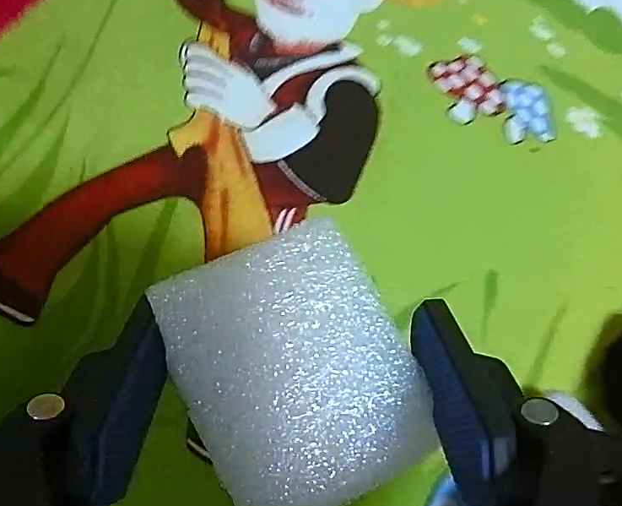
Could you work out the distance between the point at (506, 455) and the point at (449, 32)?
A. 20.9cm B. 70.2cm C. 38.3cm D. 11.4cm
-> A.
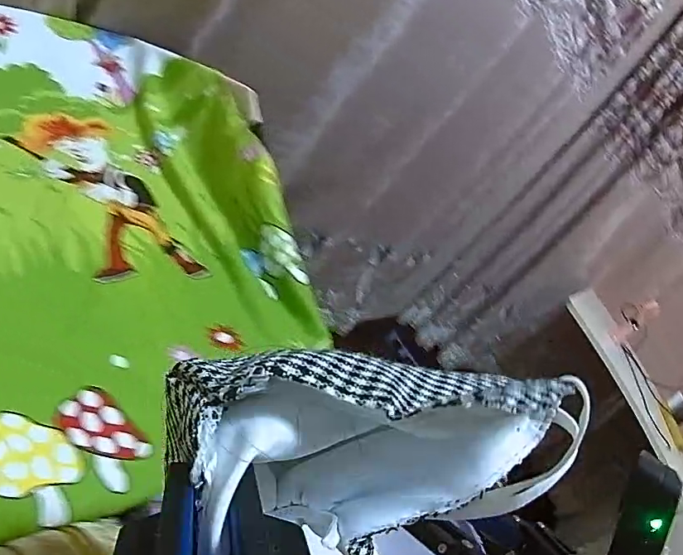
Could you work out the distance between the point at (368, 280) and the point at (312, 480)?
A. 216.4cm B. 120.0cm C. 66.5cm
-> B.
